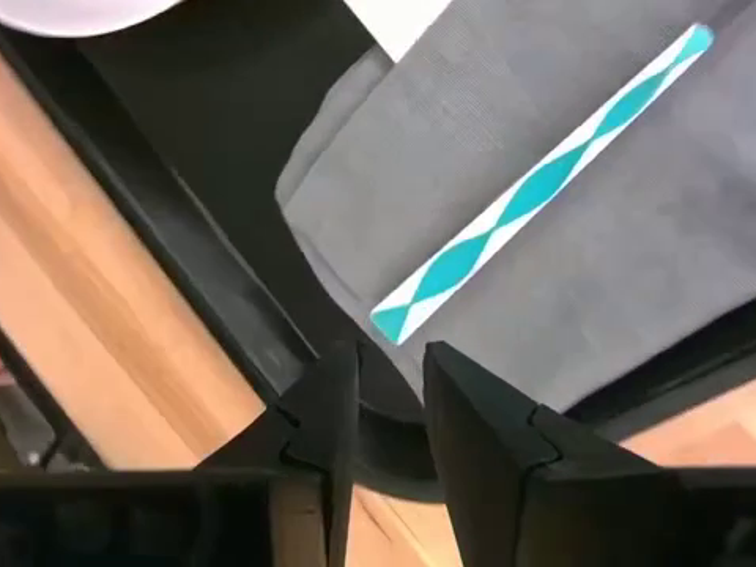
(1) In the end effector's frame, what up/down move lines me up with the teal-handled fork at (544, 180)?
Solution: Move 3.1 cm up.
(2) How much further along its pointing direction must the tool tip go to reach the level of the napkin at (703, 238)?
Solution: Approx. 4.0 cm.
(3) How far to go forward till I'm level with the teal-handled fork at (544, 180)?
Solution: 5.5 cm.
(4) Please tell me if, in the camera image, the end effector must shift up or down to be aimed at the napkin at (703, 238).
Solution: Up, toward the napkin at (703, 238).
